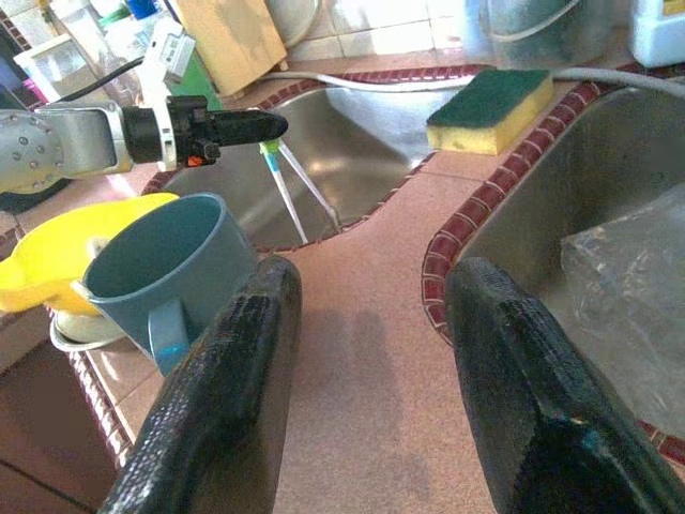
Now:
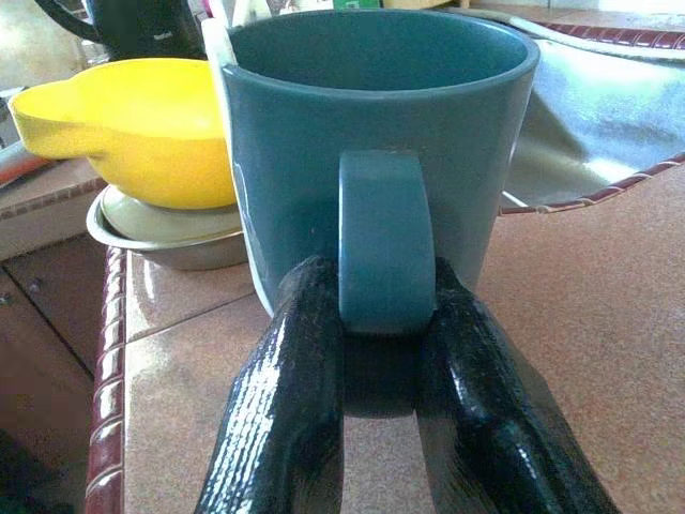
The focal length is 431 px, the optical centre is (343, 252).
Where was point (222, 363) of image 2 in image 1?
hidden
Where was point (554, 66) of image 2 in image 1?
[361, 104]
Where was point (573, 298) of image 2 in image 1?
[357, 279]
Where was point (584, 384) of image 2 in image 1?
[362, 322]
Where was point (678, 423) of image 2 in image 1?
[398, 323]
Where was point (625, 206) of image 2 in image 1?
[385, 213]
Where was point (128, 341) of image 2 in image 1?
[115, 404]
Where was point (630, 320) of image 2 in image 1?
[383, 281]
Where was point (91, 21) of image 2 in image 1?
out of view
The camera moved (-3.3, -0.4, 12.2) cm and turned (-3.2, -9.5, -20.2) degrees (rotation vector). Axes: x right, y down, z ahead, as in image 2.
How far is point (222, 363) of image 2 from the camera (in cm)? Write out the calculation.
In image 1: hidden, so can't triangulate
Estimated depth ~ 16.3 cm
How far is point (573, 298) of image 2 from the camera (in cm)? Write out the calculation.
In image 1: (357, 279)
Lens distortion: small
Without the rotation = (357, 279) rotated by (3.2, 9.5, 20.2) degrees = (422, 271)
Shift in x = 422 - 573 = -151 px
Pixels from centre = 422 - 343 = 79 px
Depth = (focal length * move right - pixels from centre * move ahead) / shift = (431 * (-3.3) - 79 * 12.2) / (-151) = (-1422.3 - 963.8) / (-151) = -2386.1 / (-151) = 15.8 cm
